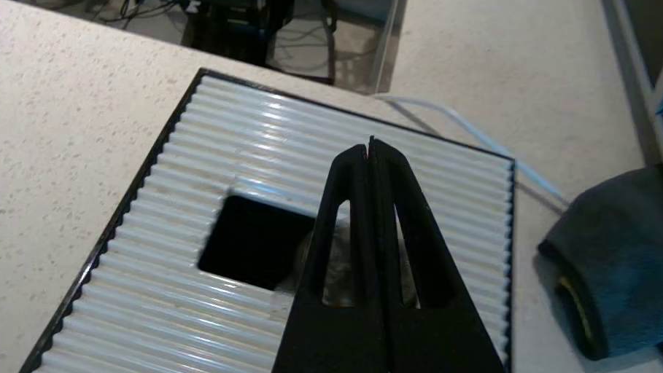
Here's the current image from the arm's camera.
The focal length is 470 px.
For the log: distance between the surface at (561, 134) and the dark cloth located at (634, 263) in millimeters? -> 142 mm
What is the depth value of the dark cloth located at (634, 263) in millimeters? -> 306 mm
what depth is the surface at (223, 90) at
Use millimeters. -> 186 mm
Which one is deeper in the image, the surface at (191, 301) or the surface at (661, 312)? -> the surface at (661, 312)
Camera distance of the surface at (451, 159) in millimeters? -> 179 mm
